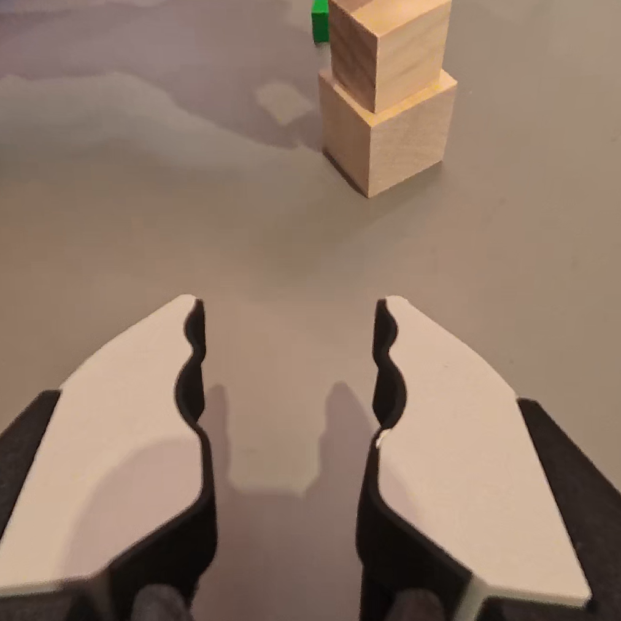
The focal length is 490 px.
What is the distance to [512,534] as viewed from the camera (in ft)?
0.221

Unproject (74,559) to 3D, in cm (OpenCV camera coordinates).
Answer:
(-3.0, 3.2, 6.1)

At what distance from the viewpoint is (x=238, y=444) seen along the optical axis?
0.727ft

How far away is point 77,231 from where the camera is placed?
292 millimetres

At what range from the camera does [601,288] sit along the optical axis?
24.6cm

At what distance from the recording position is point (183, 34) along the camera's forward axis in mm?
376

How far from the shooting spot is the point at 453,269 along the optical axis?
258mm

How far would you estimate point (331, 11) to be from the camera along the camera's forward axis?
9.18 inches

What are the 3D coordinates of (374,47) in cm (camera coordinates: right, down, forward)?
(2.7, -11.1, 21.8)

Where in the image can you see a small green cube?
(320, 19)

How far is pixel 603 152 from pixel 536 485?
272mm

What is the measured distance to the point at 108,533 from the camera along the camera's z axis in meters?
0.064
